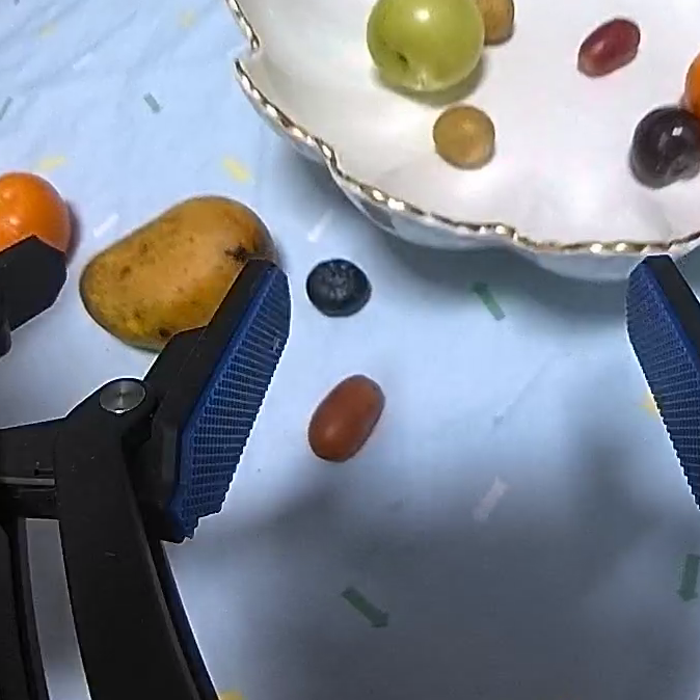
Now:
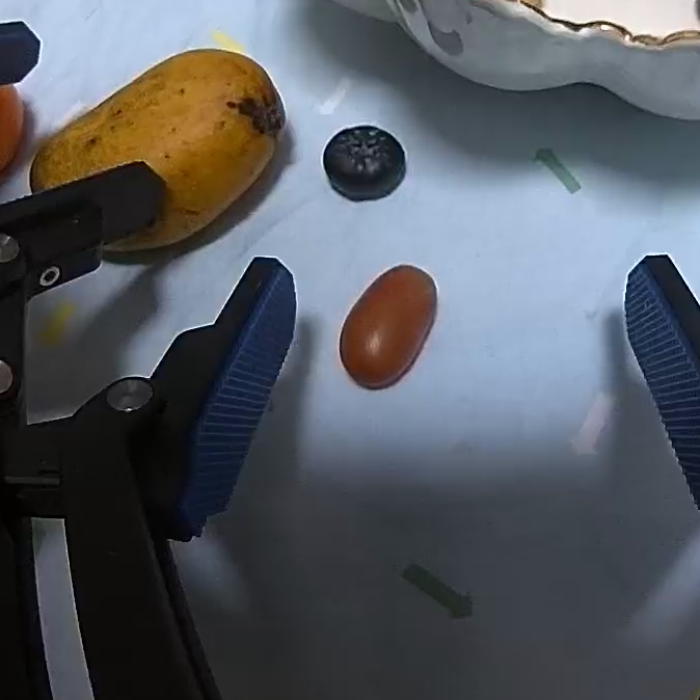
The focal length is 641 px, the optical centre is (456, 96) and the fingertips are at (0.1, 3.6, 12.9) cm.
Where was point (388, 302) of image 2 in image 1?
[344, 402]
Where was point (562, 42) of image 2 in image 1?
[466, 237]
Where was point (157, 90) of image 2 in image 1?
[173, 234]
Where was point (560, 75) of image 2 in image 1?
[478, 247]
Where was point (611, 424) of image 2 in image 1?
[505, 500]
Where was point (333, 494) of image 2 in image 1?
[295, 538]
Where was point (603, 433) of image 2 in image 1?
[496, 507]
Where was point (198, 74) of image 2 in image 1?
[204, 225]
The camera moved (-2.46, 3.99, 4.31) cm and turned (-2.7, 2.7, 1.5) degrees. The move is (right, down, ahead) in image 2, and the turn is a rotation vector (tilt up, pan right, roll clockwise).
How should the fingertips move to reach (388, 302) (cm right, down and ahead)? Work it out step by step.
In image 1: (344, 402)
Lens distortion: too large to triangulate
Depth: about 13.6 cm
Right of the camera: about -1.5 cm
Down from the camera: about 4.6 cm
From the fingertips = (right, down, depth) - fingertips = (-1.5, 4.6, 13.6) - (0.1, 3.6, 12.9) = (-1.6, 1.0, 0.7) cm
If I closed now, would that point be between the fingertips? maybe
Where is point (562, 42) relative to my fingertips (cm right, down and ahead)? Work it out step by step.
In image 1: (466, 237)
Lens distortion: small
Without the rotation = (466, 237) rotated by (2.7, -2.7, -1.5) degrees = (439, 206)
Disparity in y = 206 - 42 = 164 px
Pixels from centre = 206 - 96 = 110 px
Depth = (focal length * move down - pixels from centre * move ahead) / disparity = (641 * 3.99 - 110 * 4.31) / 164 = (2557.59 - 474.1) / 164 = 2083.49 / 164 = 12.7 cm
Right of the camera = (x - centre x) * depth / focal length = (562 - 456) * 12.7 / 641 = 2.1 cm
Down from the camera = (y - centre y) * depth / focal length = (42 - 96) * 12.7 / 641 = -1.1 cm
From the fingertips = (right, down, depth) - fingertips = (2.1, -1.1, 12.7) - (0.1, 3.6, 12.9) = (2.0, -4.7, -0.2) cm
If I closed now, would that point be between the fingertips? no
